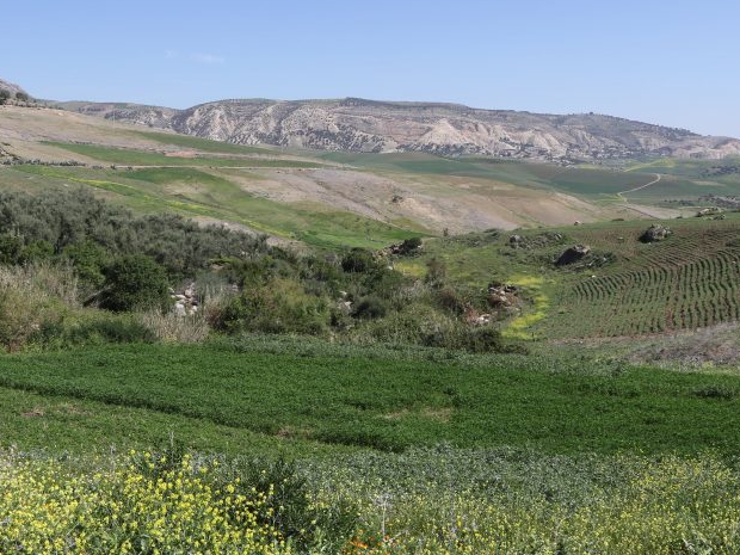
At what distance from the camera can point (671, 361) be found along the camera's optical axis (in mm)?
35329

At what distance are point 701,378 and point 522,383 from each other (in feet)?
19.6

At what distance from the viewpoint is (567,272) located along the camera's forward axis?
70.4m

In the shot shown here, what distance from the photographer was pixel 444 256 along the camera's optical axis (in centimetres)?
7390

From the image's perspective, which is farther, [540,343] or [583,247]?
[583,247]

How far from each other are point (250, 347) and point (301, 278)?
1874 centimetres

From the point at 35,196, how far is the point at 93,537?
47779 mm

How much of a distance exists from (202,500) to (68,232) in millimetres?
40694

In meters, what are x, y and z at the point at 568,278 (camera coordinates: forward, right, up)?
(68.37, 18.55, -0.11)

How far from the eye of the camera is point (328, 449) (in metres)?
18.4

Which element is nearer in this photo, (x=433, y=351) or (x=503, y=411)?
(x=503, y=411)

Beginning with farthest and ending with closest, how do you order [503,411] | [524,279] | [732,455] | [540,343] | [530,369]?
[524,279], [540,343], [530,369], [503,411], [732,455]

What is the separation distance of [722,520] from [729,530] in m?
1.14

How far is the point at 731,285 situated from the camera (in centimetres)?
5698

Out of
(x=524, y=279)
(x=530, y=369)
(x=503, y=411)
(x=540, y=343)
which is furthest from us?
(x=524, y=279)

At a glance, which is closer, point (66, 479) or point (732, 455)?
point (66, 479)

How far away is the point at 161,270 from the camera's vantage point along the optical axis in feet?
126

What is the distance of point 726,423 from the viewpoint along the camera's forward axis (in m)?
19.5

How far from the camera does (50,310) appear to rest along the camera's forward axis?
1207 inches

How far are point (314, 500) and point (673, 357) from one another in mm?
31398

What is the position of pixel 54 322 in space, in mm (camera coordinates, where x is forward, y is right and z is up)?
(29992, -13135, -1890)

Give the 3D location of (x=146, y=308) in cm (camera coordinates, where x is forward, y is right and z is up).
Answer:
(3620, -1122, -156)

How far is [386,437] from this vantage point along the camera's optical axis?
19.4 metres
